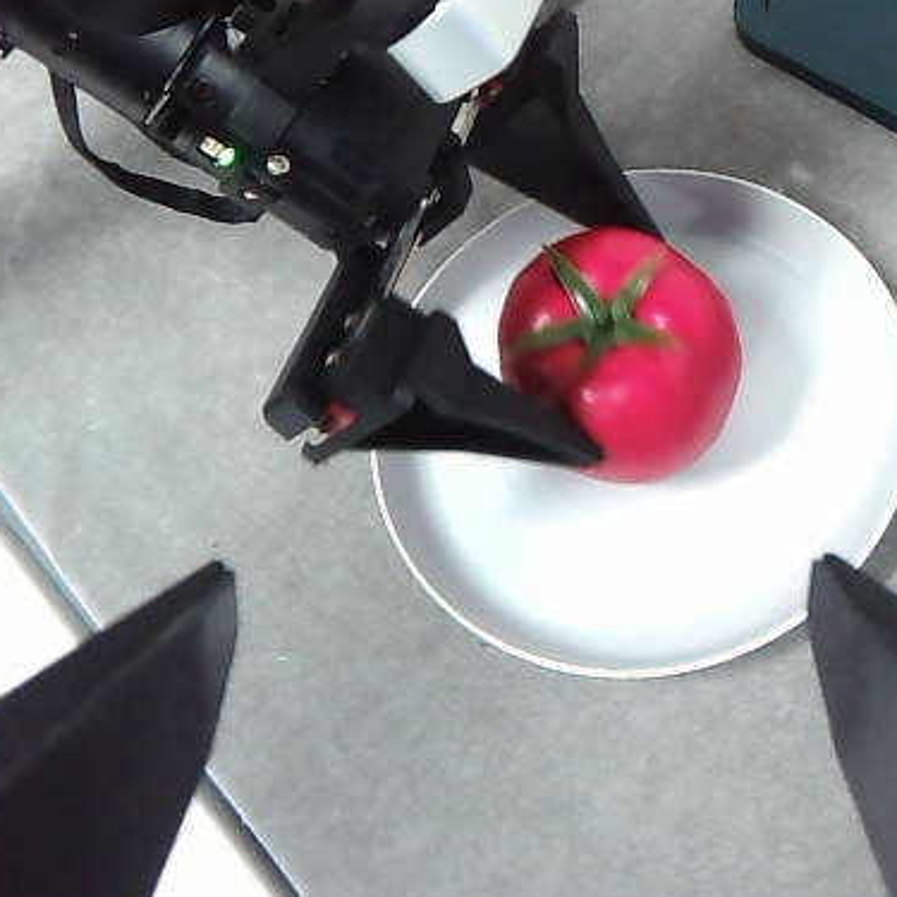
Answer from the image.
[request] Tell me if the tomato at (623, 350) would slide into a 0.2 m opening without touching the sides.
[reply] Yep.
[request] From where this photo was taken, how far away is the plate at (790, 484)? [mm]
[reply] Around 349 mm.
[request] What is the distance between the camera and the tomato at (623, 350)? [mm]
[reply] Around 307 mm.
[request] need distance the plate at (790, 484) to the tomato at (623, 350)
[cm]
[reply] Around 8 cm.
